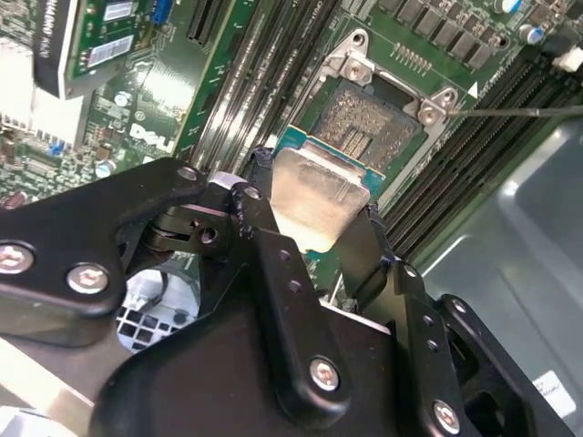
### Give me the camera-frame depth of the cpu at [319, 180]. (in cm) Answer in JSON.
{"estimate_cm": 14.2}

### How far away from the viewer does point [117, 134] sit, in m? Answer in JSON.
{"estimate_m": 0.200}

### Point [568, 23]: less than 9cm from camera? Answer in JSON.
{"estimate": false}

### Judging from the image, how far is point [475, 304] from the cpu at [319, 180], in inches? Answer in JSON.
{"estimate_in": 4.9}

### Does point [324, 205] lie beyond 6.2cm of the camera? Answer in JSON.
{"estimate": true}

